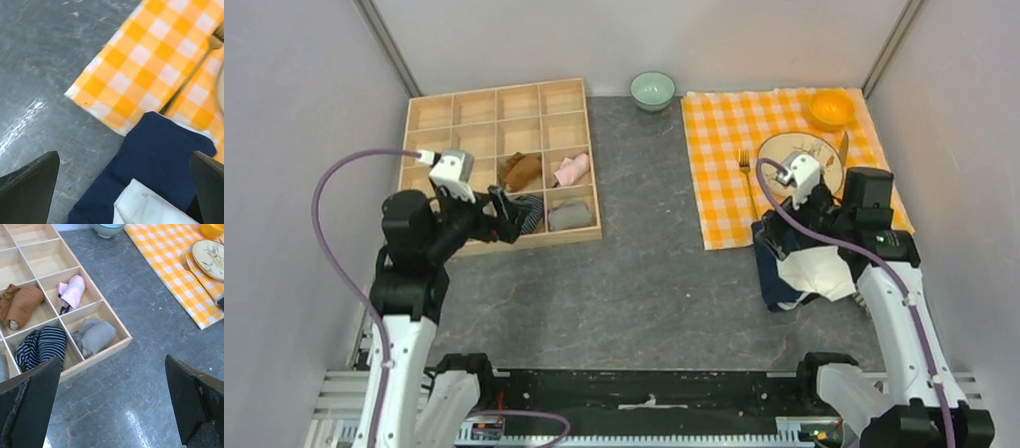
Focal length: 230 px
Within 3 centimeters, is the end effector aimed at the orange-and-white checked cloth at (134, 59)?
=> No
Would you need to slide right to line up with the gold fork at (216, 41)?
=> Yes
Figure out whether the dark navy folded cloth at (152, 154) lies left or right of the hand.
=> Right
Along the approach direction, how far must the gripper still advance to reach the gold fork at (216, 41)? Give it in centimetres. Round it.
=> 24 centimeters
How far must the end effector move forward until its tips are level with the orange-and-white checked cloth at (134, 59)? Give it in centimetres. Round it.
=> 21 centimeters
